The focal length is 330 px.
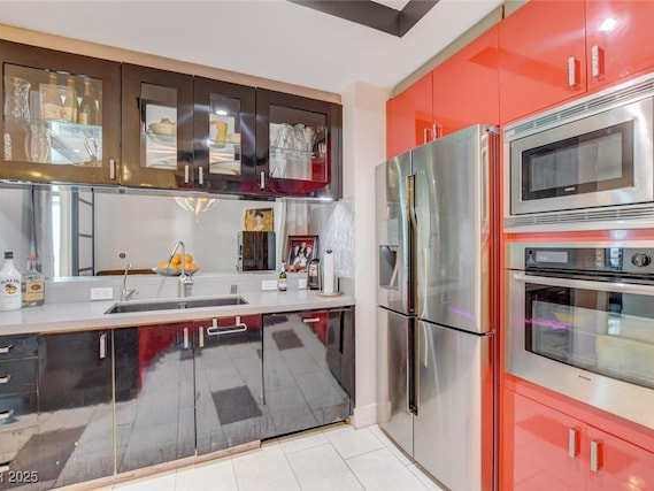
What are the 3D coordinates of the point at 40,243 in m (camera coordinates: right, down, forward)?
(-1.85, -0.02, 2.24)

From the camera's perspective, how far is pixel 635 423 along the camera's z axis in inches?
41.7

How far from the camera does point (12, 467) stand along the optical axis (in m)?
1.67

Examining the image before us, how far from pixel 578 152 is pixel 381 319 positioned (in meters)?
1.51

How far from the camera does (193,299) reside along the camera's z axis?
2.44 meters

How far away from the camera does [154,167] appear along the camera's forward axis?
82.4 inches

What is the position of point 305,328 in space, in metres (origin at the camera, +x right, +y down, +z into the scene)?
(-0.14, 0.54, 2.20)

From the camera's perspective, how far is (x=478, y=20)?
1681mm

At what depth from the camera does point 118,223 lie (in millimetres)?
2453

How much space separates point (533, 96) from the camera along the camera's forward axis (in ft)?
4.55

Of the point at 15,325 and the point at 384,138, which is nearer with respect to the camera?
the point at 15,325

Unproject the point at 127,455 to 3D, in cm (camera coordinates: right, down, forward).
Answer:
(-107, 113, 183)

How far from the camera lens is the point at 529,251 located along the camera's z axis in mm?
1393

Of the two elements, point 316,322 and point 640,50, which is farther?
point 316,322

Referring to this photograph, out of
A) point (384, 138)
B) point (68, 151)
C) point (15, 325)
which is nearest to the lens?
point (15, 325)

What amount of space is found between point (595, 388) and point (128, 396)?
2.15 meters

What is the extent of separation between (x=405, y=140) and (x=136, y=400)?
2229 mm

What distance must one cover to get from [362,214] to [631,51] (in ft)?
5.23

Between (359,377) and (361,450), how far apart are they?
45 centimetres

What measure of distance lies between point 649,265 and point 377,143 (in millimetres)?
1790

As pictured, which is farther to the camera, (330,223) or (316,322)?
(330,223)

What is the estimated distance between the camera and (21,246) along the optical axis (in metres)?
2.15

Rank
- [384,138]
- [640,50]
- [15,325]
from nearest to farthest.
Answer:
1. [640,50]
2. [15,325]
3. [384,138]
